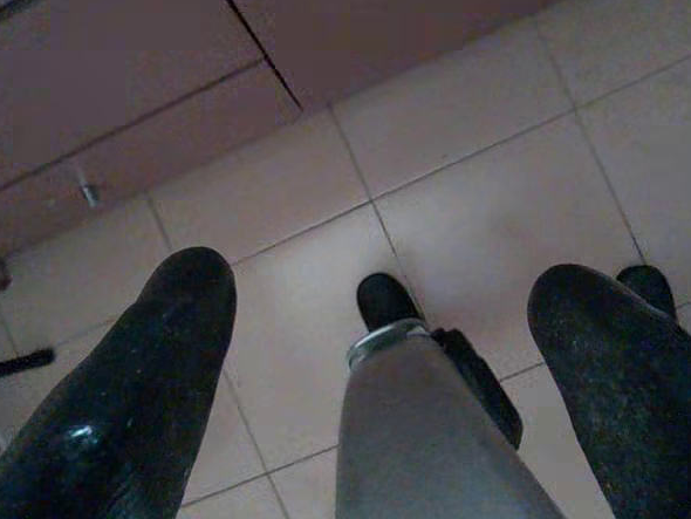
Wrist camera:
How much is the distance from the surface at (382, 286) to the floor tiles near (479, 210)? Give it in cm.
It comes to 16.3 cm.

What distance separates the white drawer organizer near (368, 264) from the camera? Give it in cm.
This image doesn't seem to have a white drawer organizer in it.

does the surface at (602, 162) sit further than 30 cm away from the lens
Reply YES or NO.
YES

